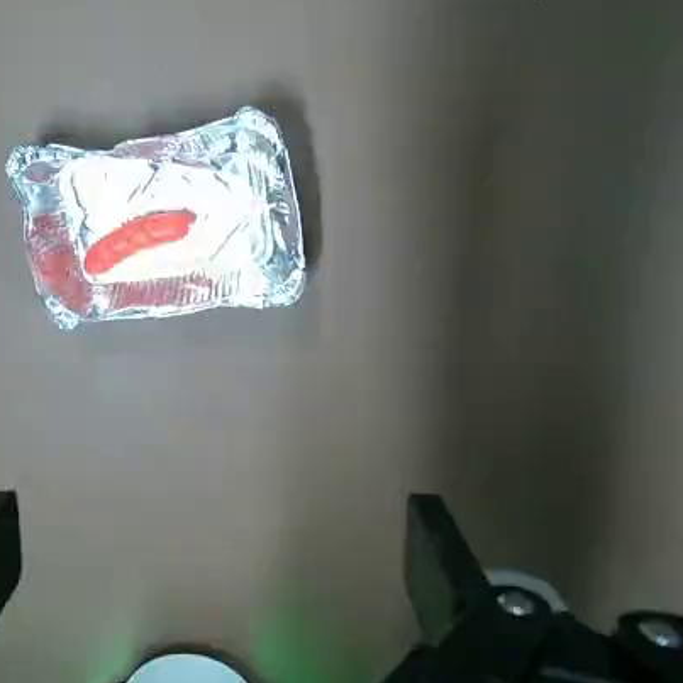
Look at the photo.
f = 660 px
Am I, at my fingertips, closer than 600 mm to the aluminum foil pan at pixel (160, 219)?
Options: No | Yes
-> Yes
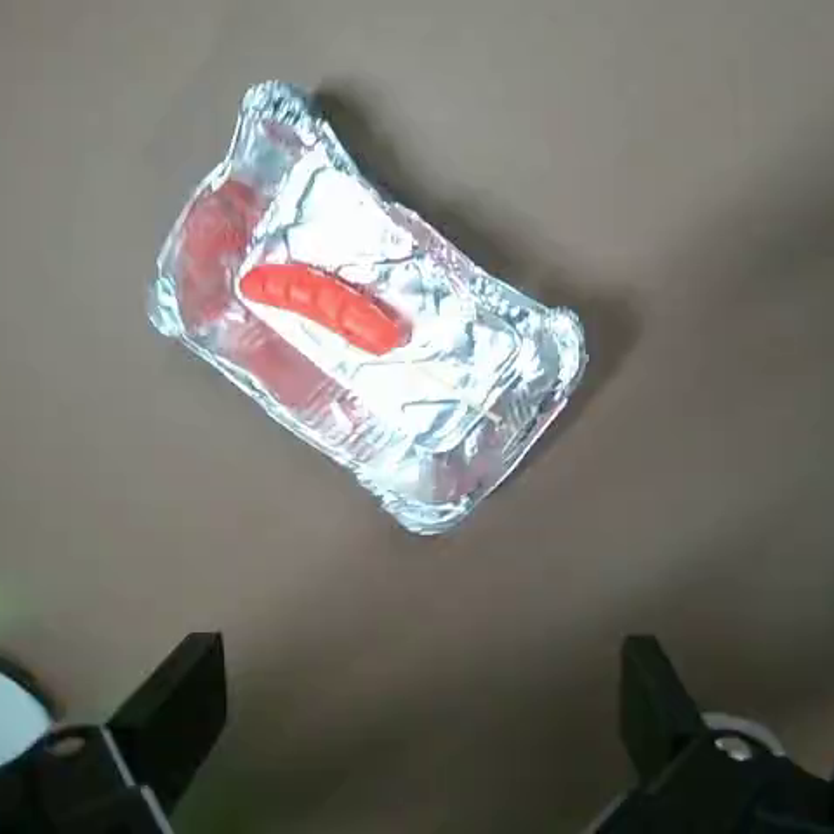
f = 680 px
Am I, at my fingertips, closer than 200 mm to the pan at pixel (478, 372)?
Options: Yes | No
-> No
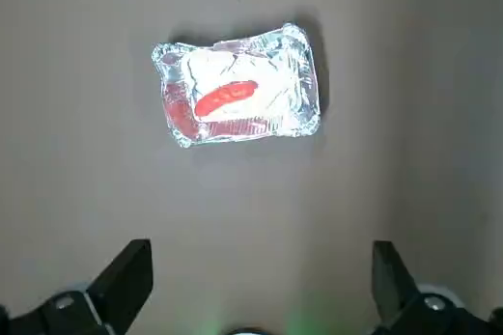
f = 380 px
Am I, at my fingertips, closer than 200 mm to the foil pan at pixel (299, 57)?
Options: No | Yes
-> No
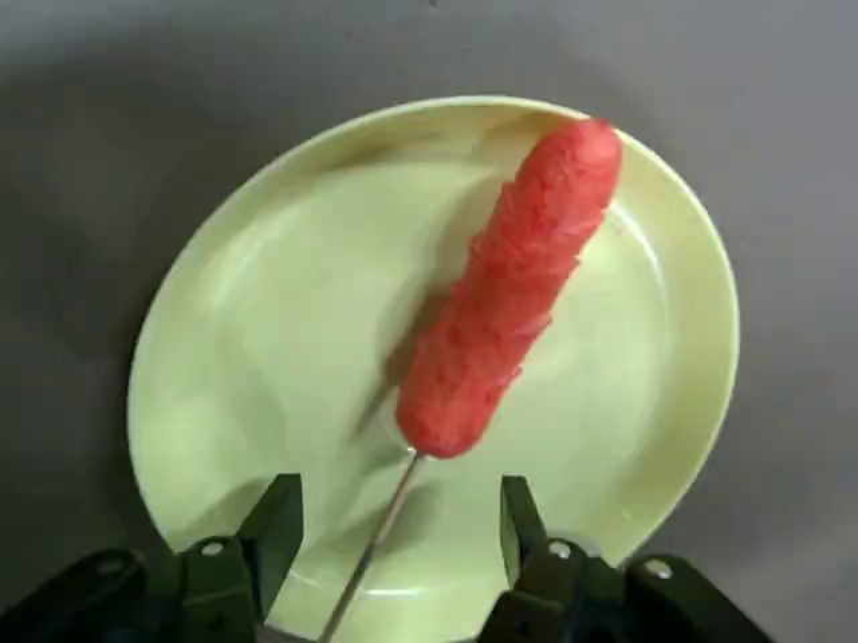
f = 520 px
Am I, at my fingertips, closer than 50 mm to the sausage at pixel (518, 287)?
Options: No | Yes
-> No
